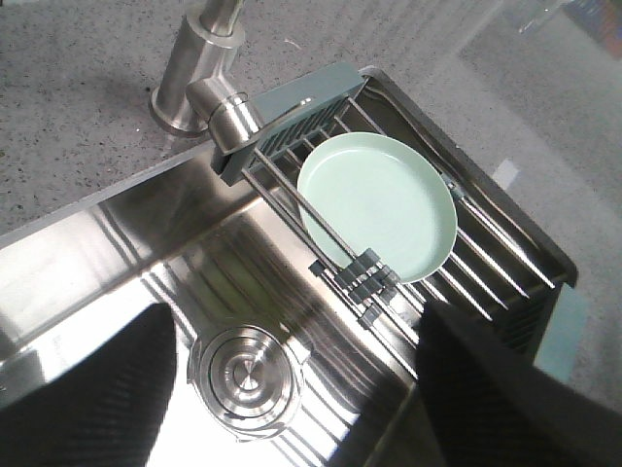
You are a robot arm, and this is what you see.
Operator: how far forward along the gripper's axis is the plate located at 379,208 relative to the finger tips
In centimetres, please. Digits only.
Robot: 41.1
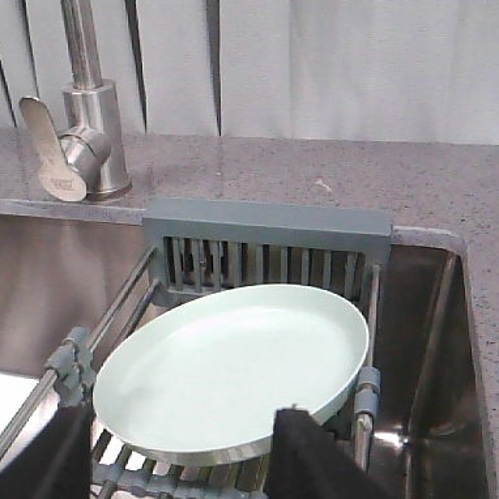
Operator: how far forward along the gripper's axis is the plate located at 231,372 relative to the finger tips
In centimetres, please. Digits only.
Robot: 29.1
